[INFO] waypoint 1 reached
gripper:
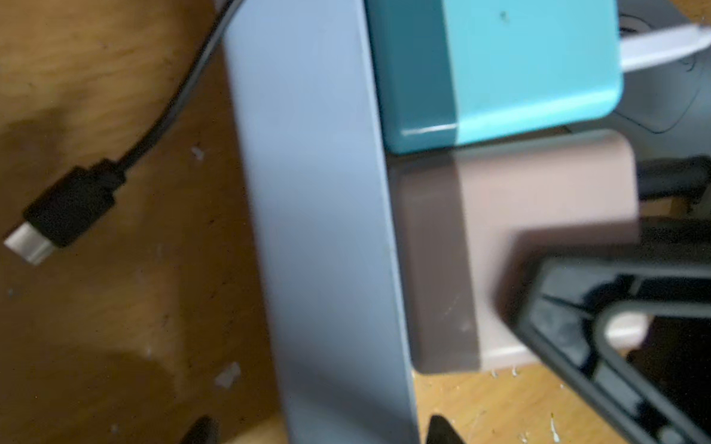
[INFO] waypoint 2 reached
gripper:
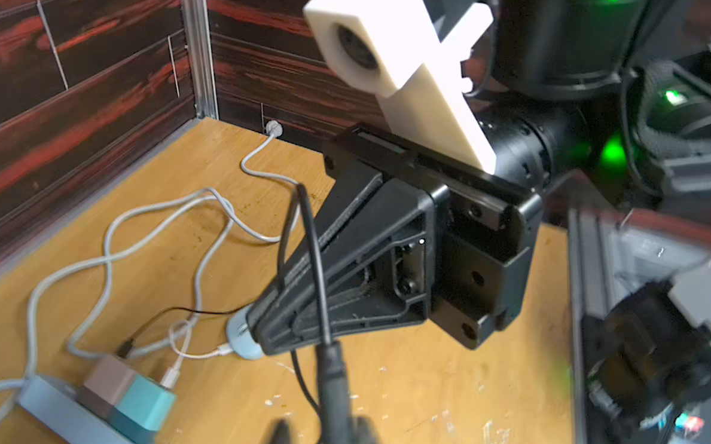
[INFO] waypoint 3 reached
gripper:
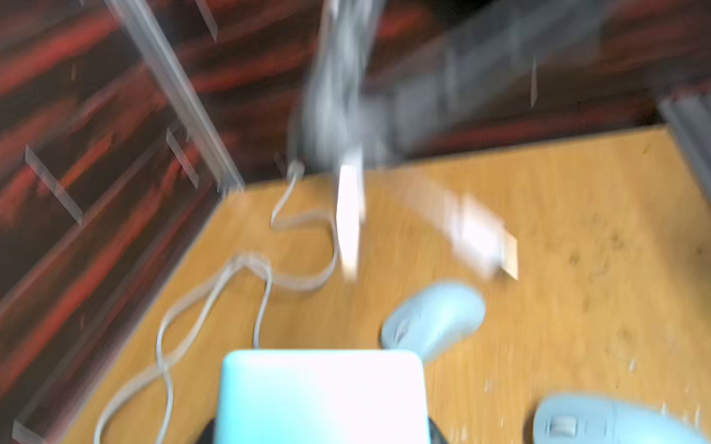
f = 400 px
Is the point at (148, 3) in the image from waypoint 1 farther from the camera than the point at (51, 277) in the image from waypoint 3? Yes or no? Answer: no
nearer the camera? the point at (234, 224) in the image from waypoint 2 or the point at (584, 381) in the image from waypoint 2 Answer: the point at (584, 381) in the image from waypoint 2
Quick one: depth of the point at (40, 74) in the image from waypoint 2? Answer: 18.7in
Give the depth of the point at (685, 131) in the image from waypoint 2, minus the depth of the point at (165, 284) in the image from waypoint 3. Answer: -16.7in
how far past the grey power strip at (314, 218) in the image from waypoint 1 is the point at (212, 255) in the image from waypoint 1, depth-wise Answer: 1.2in
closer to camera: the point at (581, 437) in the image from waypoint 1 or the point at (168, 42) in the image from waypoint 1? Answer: the point at (168, 42) in the image from waypoint 1
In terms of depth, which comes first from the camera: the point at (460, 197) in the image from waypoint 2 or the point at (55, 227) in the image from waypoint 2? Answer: the point at (460, 197) in the image from waypoint 2
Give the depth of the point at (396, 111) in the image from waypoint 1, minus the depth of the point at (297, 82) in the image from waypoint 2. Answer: -25.4in
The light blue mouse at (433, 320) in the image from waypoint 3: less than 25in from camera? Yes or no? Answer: yes
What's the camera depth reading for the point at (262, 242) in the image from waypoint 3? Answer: 24.5in
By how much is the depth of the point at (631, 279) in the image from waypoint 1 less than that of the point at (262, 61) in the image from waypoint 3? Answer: 21.6in
